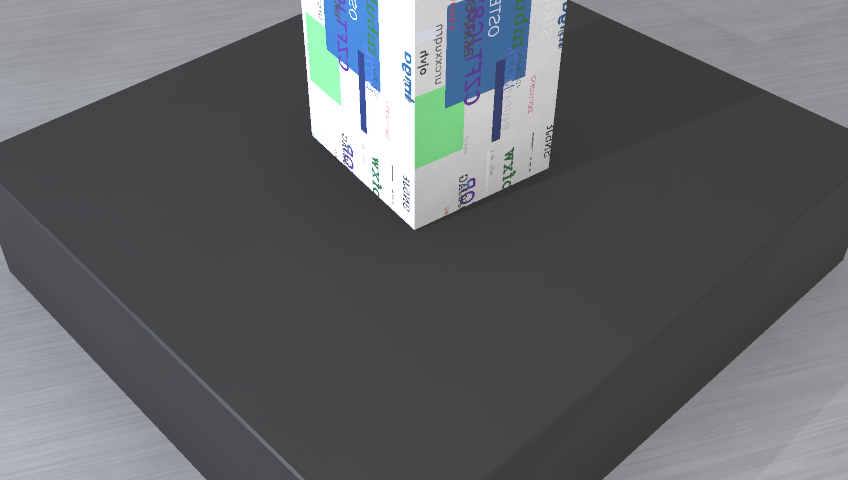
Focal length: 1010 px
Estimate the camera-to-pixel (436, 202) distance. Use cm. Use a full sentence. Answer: Relative to the camera, pixel (436, 202) sits at a depth of 34.3cm.
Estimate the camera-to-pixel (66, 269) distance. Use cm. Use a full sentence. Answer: Relative to the camera, pixel (66, 269) sits at a depth of 34.7cm.
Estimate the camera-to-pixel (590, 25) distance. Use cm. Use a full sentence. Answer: Relative to the camera, pixel (590, 25) sits at a depth of 45.1cm.
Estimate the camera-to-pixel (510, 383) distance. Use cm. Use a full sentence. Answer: Relative to the camera, pixel (510, 383) sits at a depth of 29.5cm.
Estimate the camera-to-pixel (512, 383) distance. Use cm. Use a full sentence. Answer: Relative to the camera, pixel (512, 383) sits at a depth of 29.5cm.
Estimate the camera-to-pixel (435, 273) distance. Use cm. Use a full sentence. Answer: Relative to the camera, pixel (435, 273) sits at a depth of 33.0cm.
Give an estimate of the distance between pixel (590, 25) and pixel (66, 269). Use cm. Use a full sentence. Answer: A straight line from pixel (590, 25) to pixel (66, 269) would be 24.6cm long.
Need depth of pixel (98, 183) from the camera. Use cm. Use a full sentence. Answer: The z-distance from the camera to pixel (98, 183) is 36.4cm.
